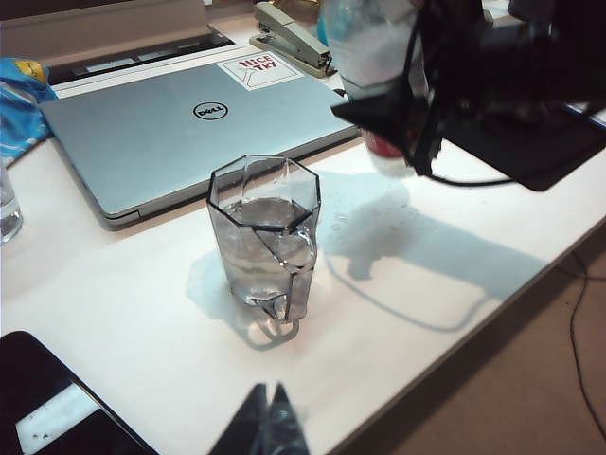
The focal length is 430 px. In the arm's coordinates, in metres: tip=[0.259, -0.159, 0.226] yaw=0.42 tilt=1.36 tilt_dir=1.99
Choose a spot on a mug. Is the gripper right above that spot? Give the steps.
Mug: pixel (266, 236)
Spot straight below the gripper: below the picture
Error right in the picture ≈ -0.017 m
Error up in the picture ≈ 0.152 m
Picture right, in the arm's axes = (cos(yaw), sin(yaw)) = (cos(0.42), sin(0.42)) = (0.913, 0.408)
Picture up, in the arm's axes = (-sin(yaw), cos(yaw)) = (-0.408, 0.913)
Move = error right × picture right + error up × picture up = -0.017 × (0.913, 0.408) + 0.152 × (-0.408, 0.913) = (-0.078, 0.132) m
New position = tip + move = (0.259, -0.159) + (-0.078, 0.132) = (0.181, -0.027) m
Length of the move = √((-0.078)² + 0.132²) = 0.153 m
Lined up (within 0.02 m)? 0.153 ≥ 0.02, so no
